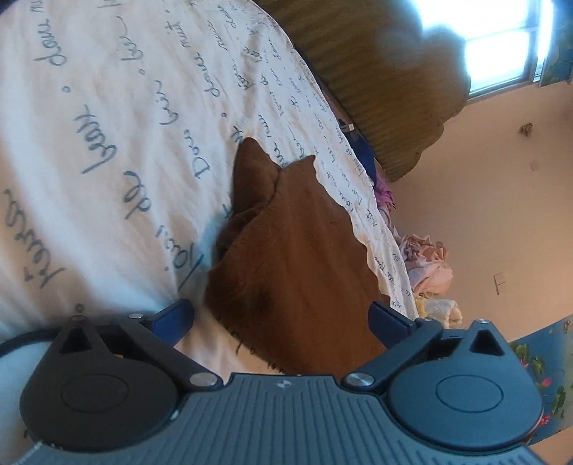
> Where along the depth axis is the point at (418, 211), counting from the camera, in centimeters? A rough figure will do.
203 centimeters
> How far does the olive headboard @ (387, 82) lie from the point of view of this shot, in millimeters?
1059 millimeters
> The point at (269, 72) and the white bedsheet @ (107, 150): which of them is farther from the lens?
the point at (269, 72)
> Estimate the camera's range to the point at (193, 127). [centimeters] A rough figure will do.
18 centimeters
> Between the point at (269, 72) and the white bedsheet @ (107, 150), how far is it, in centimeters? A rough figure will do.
31 centimeters
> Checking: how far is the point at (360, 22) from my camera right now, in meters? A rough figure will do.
0.73 meters
